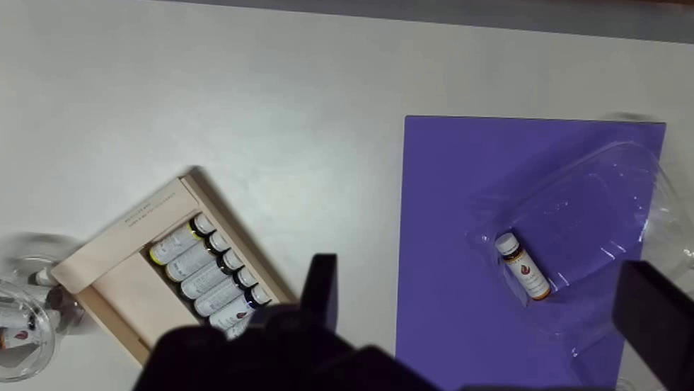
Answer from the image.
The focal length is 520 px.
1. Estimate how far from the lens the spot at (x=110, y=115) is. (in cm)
54.2
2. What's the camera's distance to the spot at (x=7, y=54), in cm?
53.3
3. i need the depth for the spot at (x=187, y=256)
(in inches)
21.8
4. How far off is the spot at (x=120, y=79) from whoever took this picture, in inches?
20.9
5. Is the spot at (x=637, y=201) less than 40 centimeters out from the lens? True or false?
False
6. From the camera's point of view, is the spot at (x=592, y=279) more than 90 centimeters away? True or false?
False
